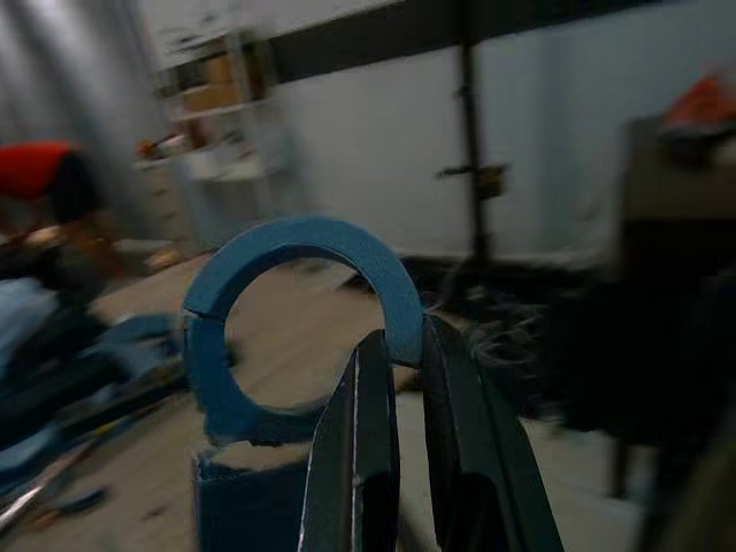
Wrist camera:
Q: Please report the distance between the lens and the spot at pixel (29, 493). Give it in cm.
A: Depth: 40.9 cm.
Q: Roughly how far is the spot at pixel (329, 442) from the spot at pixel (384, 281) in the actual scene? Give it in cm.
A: Straight line: 4.2 cm.
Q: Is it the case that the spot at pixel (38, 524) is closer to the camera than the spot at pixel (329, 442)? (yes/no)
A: no
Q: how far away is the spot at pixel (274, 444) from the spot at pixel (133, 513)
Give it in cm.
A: It comes to 34.2 cm.
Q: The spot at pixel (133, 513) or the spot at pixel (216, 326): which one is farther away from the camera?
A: The spot at pixel (133, 513), I'd say.
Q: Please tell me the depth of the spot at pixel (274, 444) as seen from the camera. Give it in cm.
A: 10.8 cm or so.
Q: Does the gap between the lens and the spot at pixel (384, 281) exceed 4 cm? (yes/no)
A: yes
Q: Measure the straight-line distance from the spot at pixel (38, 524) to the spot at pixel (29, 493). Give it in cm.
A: The distance is about 4.1 cm.
